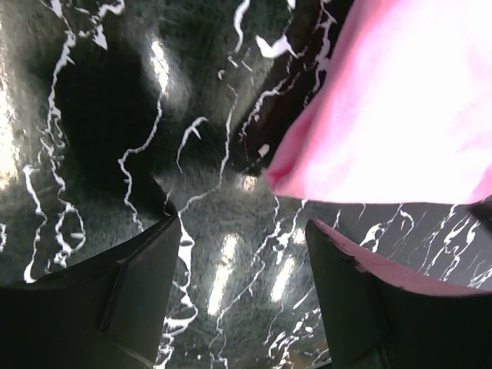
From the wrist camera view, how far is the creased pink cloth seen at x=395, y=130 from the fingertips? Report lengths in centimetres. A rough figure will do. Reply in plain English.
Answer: Approximately 9 cm.
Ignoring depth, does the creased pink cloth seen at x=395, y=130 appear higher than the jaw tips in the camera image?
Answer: Yes.
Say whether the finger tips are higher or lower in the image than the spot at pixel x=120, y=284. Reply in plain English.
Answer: In the image, the finger tips appear higher than the spot at pixel x=120, y=284.
